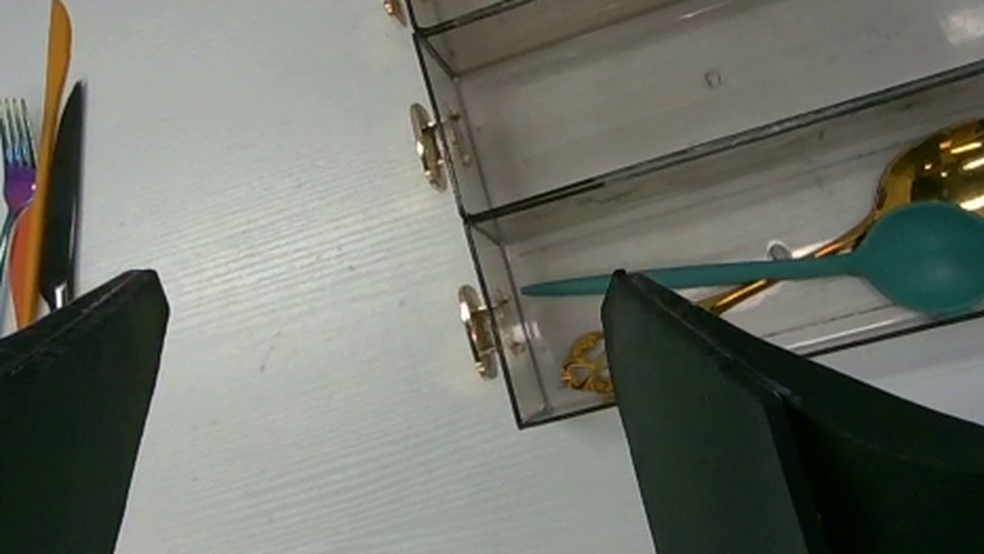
Left or right: which lateral move takes the gripper toward the gold spoon @ (976, 165)?
right

The gripper stays where it is. In which sideways direction in the picture should the teal spoon @ (917, 255) be moved to line up with it?
left

If you start at the teal spoon @ (917, 255) and move toward the gold spoon @ (976, 165) in the picture, do you go down or up?
up

